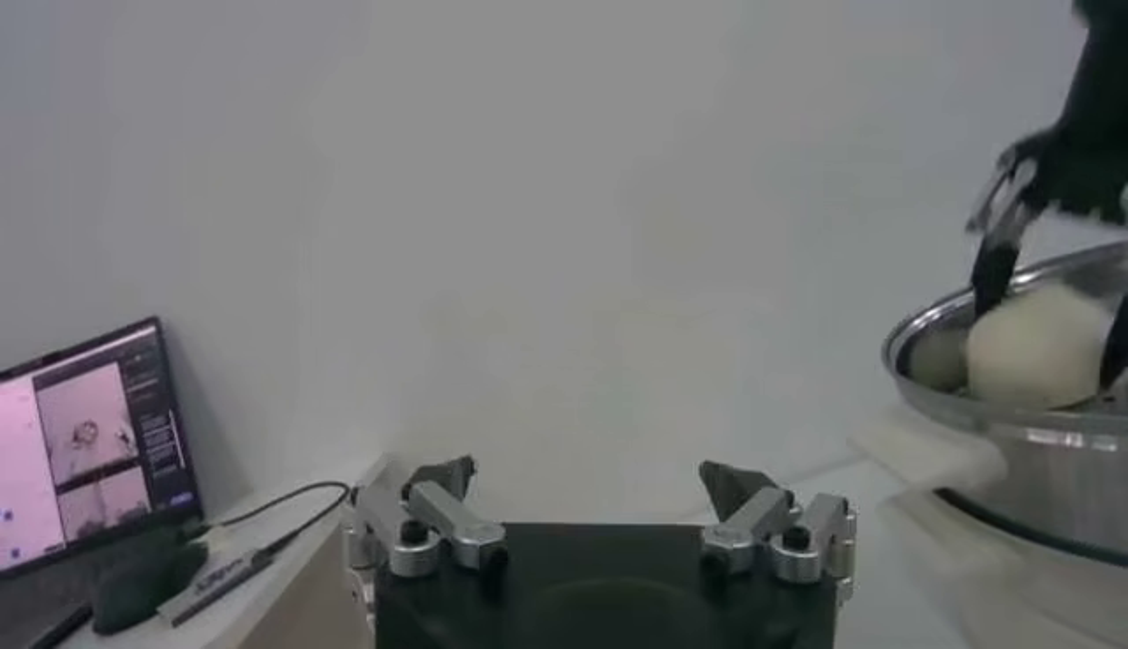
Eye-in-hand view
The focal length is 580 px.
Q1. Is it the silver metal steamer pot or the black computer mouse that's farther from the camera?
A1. the black computer mouse

